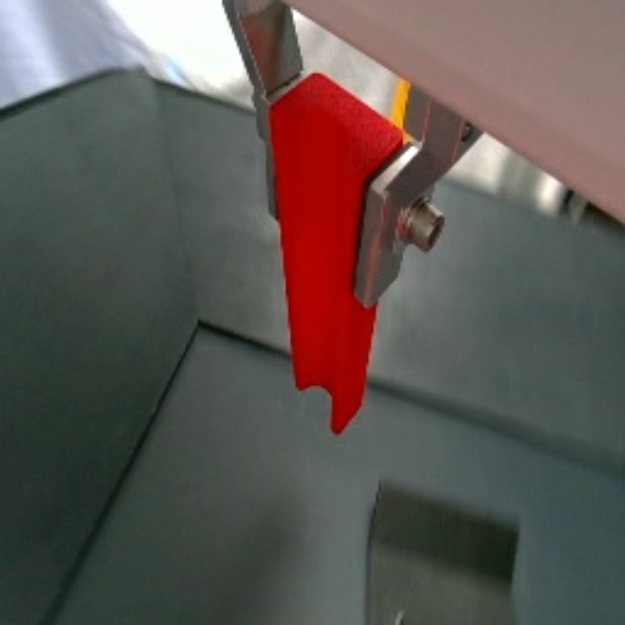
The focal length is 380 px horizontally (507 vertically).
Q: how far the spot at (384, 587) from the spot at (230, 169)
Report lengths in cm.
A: 36.0
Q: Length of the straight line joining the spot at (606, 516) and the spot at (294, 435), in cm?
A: 32.5
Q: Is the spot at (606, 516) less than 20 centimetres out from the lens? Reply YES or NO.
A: NO
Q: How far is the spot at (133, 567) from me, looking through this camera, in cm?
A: 27.2
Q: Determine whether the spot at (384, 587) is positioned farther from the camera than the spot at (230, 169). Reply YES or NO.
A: NO
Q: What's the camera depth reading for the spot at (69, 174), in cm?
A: 32.6
